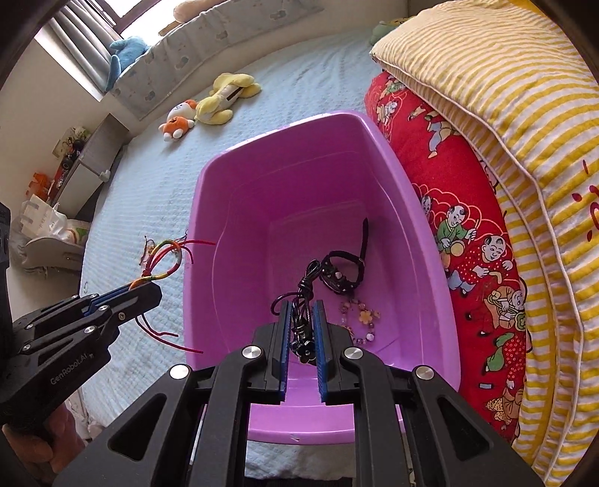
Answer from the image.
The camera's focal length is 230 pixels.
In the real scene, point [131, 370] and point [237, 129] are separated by 78.0 cm, point to point.
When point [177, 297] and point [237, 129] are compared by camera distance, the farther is point [237, 129].
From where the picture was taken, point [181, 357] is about 41.5 cm away.
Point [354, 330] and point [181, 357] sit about 36.5 cm from each other.
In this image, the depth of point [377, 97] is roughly 29.7 cm.
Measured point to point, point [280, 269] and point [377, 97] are 34.9 cm apart.
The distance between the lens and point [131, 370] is 44.9 cm.
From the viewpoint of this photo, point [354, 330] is 33.8 cm away.
